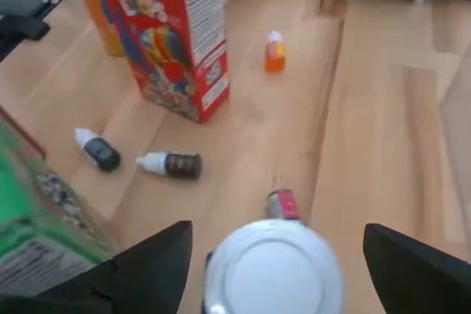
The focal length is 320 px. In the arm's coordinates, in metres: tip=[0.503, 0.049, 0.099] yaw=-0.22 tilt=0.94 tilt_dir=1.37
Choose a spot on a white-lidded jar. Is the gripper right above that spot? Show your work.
White-lidded jar: at (272, 285)
Where the gripper would land: (285, 234)
Error right in the picture ≈ -0.004 m
Error up in the picture ≈ -0.017 m
Picture right, in the arm's axes = (cos(yaw), sin(yaw)) = (cos(-0.22), sin(-0.22)) = (0.976, -0.218)
Picture up, in the arm's axes = (-sin(yaw), cos(yaw)) = (0.218, 0.976)
Move = error right * picture right + error up * picture up = -0.004 * (0.976, -0.218) + (-0.017) * (0.218, 0.976) = (-0.008, -0.016) m
New position = tip + move = (0.503, 0.049) + (-0.008, -0.016) = (0.495, 0.033) m
Distance to move = sqrt((-0.008)^2 + (-0.016)^2) = 0.018 m
Lined up (within 0.02 m)? 0.018 < 0.02, so yes
